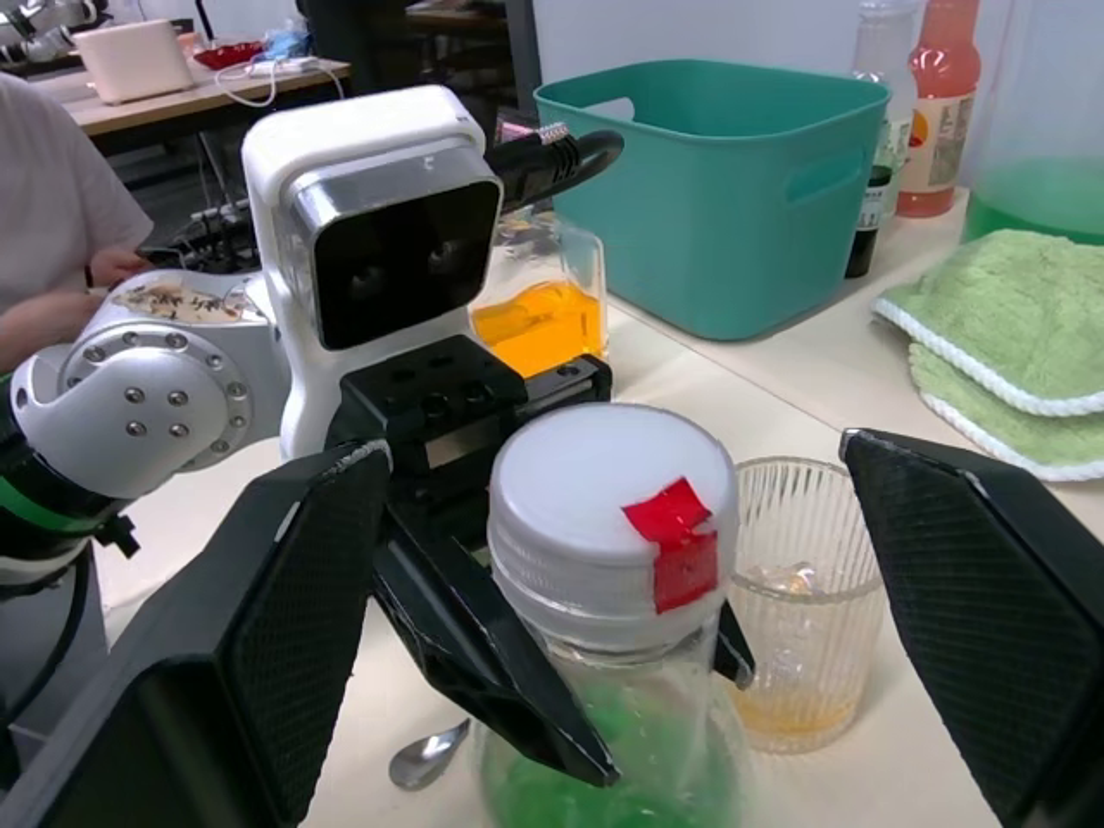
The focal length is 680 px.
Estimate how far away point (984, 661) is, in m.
0.07
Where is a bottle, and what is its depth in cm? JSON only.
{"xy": [944, 59], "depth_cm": 54.5}
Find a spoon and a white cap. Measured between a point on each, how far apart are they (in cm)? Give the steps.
Spoon: pixel (423, 759), depth ≈ 26.3 cm
White cap: pixel (573, 564), depth ≈ 8.8 cm
Gap in the image plane ≈ 12.8 cm
Depth gap = 26.3 - 8.8 = 17.5 cm
Straight-line distance = √(gap in the image plane² + depth gap²) = √(12.8² + 17.5²) = 21.7 cm
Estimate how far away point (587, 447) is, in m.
0.10
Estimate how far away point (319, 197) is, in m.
0.12
